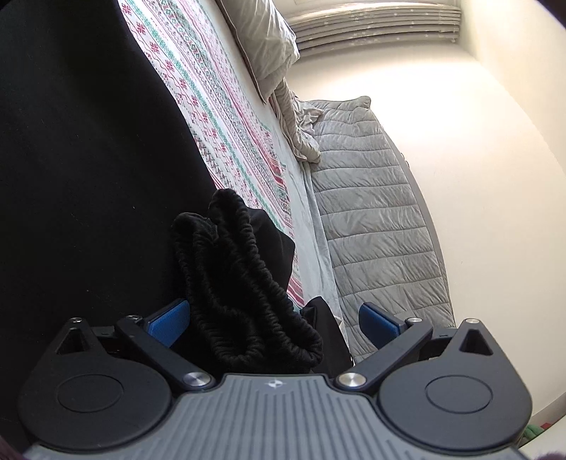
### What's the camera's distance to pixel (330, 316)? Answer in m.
0.62 m

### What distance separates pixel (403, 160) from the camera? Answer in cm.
140 cm

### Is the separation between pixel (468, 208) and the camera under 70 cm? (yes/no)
no

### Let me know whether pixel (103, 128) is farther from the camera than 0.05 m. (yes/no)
yes

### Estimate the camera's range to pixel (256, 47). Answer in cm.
64 cm

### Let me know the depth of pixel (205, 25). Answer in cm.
37 cm

